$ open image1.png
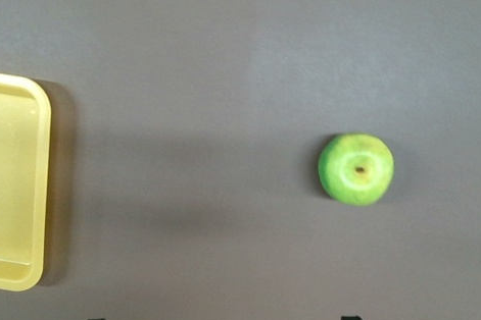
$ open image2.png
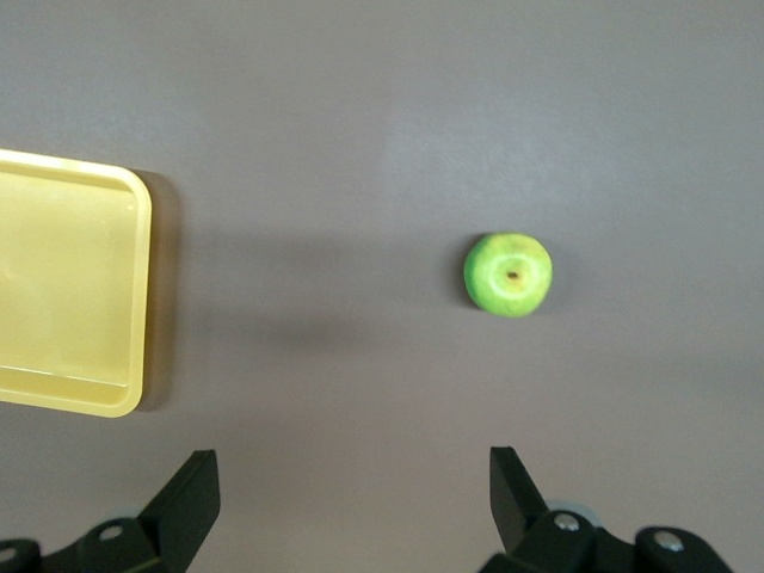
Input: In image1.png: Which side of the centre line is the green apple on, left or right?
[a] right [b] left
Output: [a]
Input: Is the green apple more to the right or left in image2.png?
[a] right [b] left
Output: [a]
